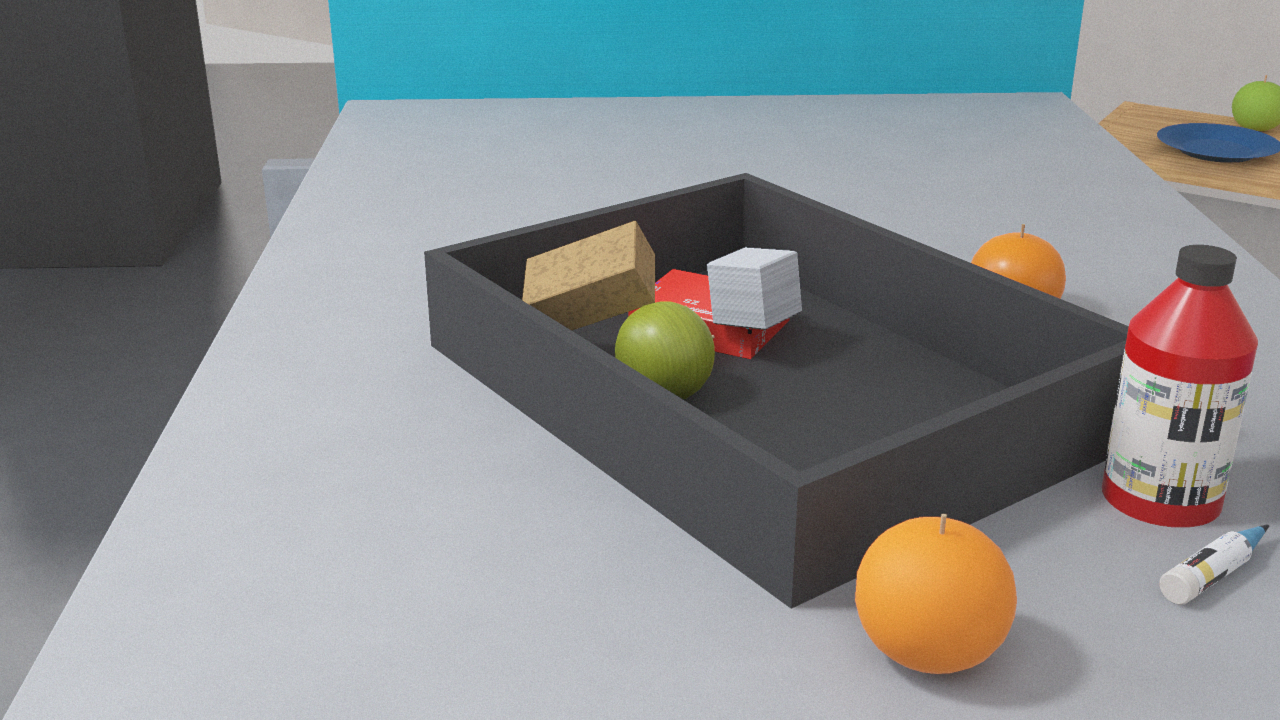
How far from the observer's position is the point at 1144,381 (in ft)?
2.565

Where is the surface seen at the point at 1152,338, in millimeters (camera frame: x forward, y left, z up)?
(773, -286, 12)

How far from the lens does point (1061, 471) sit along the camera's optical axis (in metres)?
0.847

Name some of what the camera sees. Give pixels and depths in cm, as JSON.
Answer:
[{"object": "box", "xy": [593, 277], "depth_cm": 91.8}, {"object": "marker", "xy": [1210, 565], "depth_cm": 74.2}]

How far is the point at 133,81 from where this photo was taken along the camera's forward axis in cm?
322.4

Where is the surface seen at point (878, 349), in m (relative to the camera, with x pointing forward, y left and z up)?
(1.013, -0.174, 0.008)

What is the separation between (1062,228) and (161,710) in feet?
2.913

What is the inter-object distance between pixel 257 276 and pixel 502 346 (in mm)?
316

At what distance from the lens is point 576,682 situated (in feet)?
2.236

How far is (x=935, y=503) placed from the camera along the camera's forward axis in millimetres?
779

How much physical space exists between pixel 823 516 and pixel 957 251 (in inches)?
20.98

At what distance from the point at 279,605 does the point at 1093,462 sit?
49.7cm

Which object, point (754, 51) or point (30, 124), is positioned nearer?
point (754, 51)

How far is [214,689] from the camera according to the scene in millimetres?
677

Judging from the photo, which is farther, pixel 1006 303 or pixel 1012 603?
pixel 1006 303

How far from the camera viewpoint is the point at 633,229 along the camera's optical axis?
3.075 feet

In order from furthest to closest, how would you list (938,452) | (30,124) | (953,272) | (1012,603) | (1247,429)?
1. (30,124)
2. (953,272)
3. (1247,429)
4. (938,452)
5. (1012,603)

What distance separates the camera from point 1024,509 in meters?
0.823
